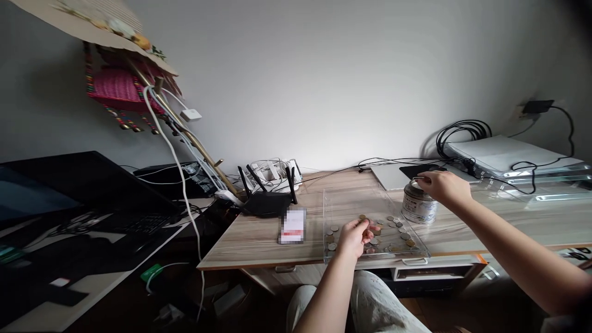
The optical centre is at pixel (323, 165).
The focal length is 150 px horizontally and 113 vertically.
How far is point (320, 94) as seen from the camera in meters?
1.11

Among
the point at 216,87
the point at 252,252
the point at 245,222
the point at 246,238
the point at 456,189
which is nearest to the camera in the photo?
the point at 456,189

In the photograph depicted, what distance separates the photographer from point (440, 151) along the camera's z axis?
0.77 metres

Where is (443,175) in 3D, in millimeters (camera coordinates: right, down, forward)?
(265, 29, 324)

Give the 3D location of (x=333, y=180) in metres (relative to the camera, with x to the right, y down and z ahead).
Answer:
(0.048, 0.101, 0.762)

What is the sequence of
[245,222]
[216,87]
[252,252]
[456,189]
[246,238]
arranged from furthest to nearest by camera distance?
[216,87], [245,222], [246,238], [252,252], [456,189]

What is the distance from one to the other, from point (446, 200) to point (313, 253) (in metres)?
0.37

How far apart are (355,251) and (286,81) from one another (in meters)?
1.43

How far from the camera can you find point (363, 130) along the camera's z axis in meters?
1.07

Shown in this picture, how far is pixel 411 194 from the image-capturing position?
1.328 ft

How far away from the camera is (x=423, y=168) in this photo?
2.301 feet

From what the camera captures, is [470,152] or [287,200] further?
[470,152]

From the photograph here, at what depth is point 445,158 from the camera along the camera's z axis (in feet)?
2.48

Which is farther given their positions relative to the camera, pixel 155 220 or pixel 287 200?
pixel 155 220

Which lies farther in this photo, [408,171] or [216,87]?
[216,87]

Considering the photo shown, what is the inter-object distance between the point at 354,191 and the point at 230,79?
1.45 m

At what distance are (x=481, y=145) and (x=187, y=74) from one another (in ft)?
6.76

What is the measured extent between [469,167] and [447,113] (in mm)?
465

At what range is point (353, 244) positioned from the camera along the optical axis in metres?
0.33

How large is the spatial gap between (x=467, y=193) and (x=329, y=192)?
448 mm

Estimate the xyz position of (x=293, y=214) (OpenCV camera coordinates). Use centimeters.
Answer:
(-11.8, 24.5, 55.5)

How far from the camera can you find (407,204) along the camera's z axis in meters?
0.43

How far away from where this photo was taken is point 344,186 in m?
0.69
